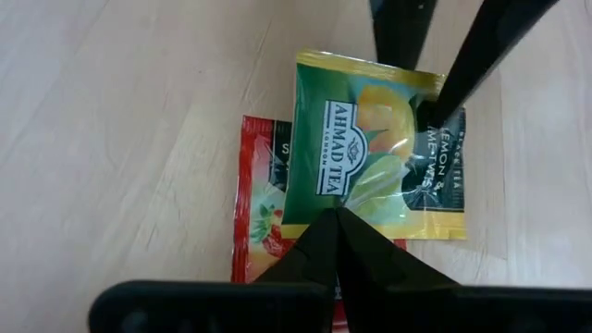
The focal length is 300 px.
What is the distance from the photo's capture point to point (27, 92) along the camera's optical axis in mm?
85

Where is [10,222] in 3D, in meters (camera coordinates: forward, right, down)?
(0.076, -0.074, 0.014)

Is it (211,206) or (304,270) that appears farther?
(211,206)

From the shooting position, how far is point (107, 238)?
3.13 inches

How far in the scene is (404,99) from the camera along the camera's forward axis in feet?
0.33

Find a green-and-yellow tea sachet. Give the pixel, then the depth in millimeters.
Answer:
[370, 157], 96 millimeters

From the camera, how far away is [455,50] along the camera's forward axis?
125 mm

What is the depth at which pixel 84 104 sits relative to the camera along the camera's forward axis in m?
0.09

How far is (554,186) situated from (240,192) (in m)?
0.12

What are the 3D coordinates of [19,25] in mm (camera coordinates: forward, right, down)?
(90, -84, -43)

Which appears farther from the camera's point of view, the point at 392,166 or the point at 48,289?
the point at 392,166

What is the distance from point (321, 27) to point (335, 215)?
0.07 metres

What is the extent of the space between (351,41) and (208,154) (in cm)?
6.9

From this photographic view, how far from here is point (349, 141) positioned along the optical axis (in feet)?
0.31

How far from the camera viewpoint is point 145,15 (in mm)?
99

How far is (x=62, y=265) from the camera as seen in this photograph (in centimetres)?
7.6

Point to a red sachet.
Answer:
(254,213)

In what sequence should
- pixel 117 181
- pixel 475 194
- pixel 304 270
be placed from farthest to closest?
pixel 475 194
pixel 117 181
pixel 304 270
